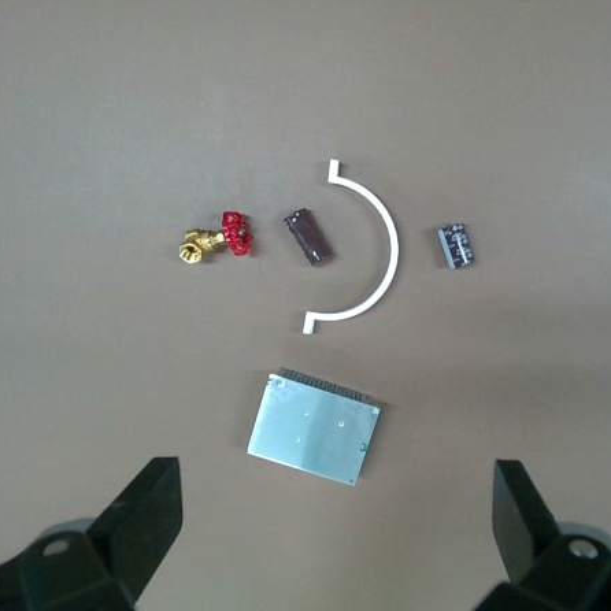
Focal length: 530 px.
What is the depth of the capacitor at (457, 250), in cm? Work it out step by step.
Real size ≈ 4.9 cm
Edges: (449, 224), (462, 266)
Size in the image = √((462 − 449)² + (266 − 224)²) = 44 px
Depth = focal length × real size ÷ size in the image = 530 × 4.9 ÷ 44 = 59.0 cm
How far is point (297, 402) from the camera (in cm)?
59.7
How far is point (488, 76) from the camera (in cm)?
59.4
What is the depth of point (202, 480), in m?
0.64
